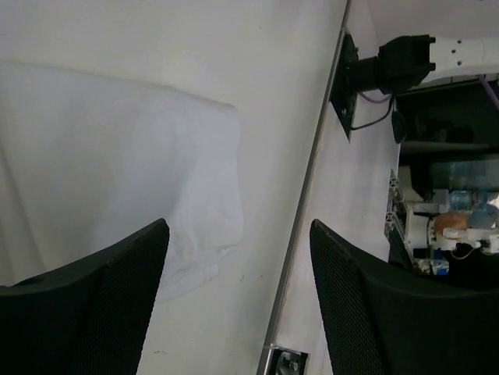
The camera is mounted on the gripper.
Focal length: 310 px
In the photo, the white cloth at 104,156 is found to the left of the gripper.
In the pointing direction, the distance still to close between the jaws and the white cloth at 104,156 is 72 mm.
